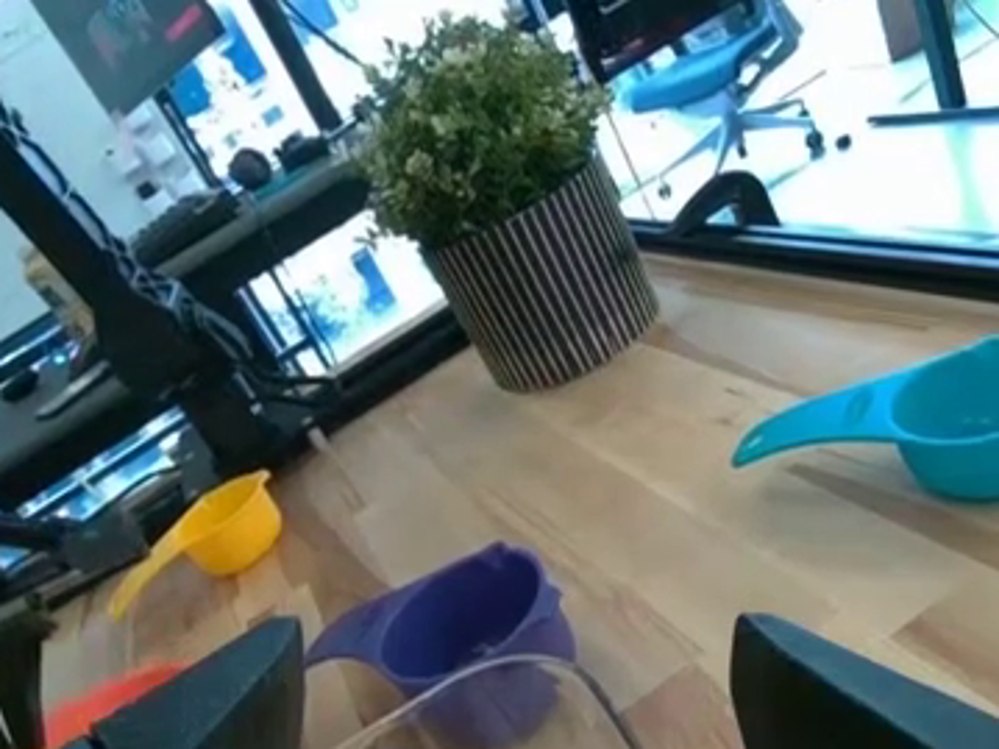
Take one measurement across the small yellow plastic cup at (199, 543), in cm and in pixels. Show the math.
Real size ≈ 11.6 cm
Endpoints: (121, 582), (276, 505)
Size in the image = √((276 - 121)² + (582 - 505)²) = 173 px
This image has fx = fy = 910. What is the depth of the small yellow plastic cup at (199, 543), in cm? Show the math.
Distance from the camera = focal length · real size / size in the image = 910 · 11.6 / 173 = 61.0 cm
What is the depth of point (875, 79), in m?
2.661
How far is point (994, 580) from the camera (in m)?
0.302
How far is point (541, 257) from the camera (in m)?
0.563
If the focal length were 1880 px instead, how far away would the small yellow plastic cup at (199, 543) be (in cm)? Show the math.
Distance from the camera = focal length · real size / size in the image = 1880 · 11.6 / 173 = 126.1 cm
